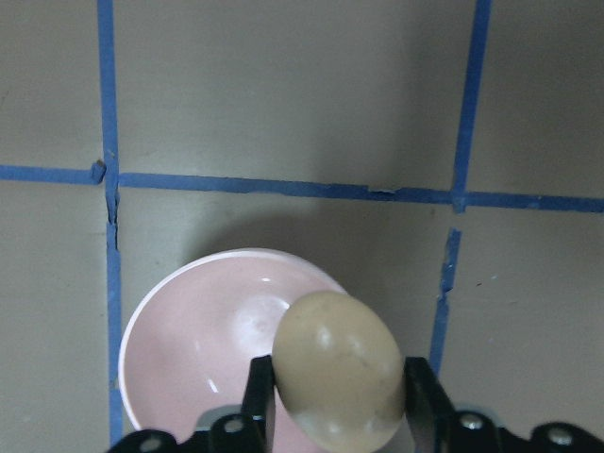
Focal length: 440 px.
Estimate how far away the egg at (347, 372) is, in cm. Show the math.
Real span ≈ 4.1 cm
Edges: (275, 372), (402, 372)
Span in pixels = 402 - 275 = 127 px
Distance from the camera = focal length × real span / span in pixels = 440 × 4.1 / 127 = 14.2 cm
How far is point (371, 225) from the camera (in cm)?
30.6
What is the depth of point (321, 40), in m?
0.279
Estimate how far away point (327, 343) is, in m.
0.136
